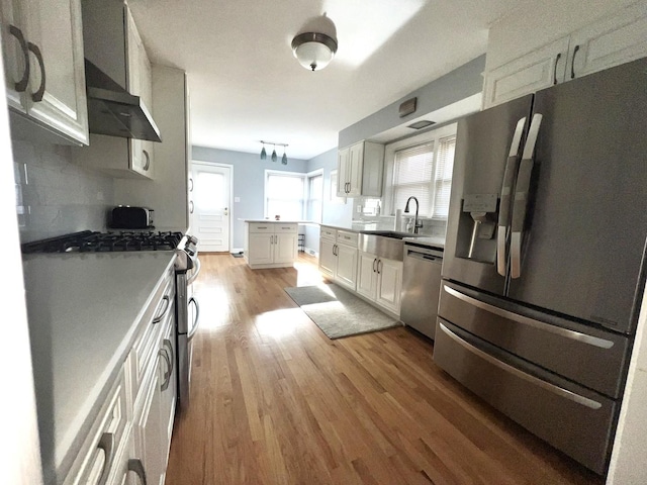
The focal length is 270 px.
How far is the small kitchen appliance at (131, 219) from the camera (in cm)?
222.9
